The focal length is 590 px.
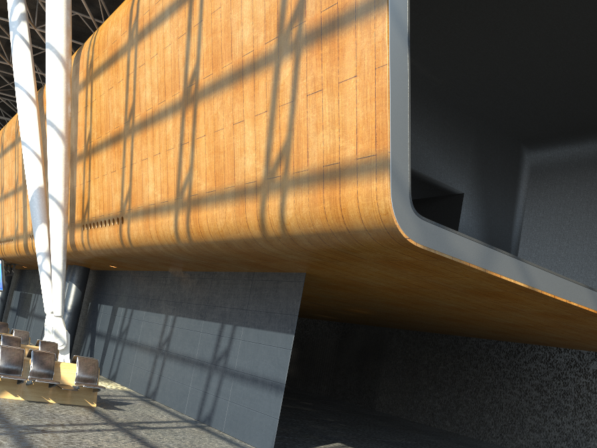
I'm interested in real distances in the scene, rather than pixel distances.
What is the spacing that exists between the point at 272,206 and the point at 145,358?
8.10 meters

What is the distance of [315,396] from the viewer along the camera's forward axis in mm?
23197

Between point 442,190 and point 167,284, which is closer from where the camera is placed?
point 167,284

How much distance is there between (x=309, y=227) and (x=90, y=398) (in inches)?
249

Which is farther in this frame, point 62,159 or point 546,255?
point 546,255

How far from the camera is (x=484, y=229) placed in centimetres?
1633

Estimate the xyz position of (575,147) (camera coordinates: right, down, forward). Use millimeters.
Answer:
(7616, -2060, 16665)

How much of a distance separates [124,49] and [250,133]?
17.2 ft

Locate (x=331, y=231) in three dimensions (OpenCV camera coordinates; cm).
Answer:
(38, 9, 686)

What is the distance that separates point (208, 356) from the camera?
38.4 feet

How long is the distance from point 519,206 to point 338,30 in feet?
40.4

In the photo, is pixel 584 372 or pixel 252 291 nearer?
pixel 252 291

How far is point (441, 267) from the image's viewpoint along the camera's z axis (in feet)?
23.1

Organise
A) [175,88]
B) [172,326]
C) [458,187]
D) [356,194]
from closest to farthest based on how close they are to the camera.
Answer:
[356,194], [175,88], [172,326], [458,187]

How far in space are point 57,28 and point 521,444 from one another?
16.5 meters

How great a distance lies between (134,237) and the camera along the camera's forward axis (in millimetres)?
11626

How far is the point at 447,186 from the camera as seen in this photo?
15.6 m

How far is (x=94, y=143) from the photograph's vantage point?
13.5 metres

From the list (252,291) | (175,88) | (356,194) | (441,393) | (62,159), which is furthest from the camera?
(441,393)

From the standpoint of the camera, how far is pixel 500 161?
16872 mm

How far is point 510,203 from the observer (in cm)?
1707

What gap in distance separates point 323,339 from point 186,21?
1793 centimetres

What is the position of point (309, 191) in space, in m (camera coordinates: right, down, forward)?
(0.12, -0.37, 7.03)
